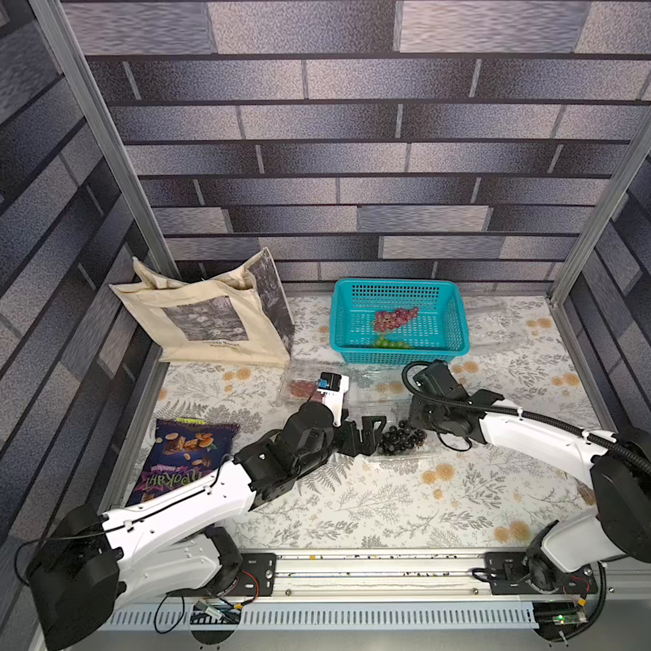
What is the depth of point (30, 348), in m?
0.682
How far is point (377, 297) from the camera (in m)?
1.155
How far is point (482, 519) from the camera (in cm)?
82.3
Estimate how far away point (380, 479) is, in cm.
87.8
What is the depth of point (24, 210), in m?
0.666
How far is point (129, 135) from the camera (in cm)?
89.1
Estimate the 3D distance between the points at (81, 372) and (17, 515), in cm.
27.1
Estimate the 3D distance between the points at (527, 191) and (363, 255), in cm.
46.7
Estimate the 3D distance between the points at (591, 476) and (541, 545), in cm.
27.7
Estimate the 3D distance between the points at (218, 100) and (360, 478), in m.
0.876
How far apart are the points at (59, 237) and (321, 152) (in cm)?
57.7
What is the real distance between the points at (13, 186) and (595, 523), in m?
1.003
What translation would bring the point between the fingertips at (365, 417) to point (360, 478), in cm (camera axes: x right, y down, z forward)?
-0.8, 15.4, 8.9
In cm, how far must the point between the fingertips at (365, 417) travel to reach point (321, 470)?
19.7
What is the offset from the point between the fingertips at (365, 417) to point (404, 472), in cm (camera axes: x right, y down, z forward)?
9.2, 14.4, 9.9
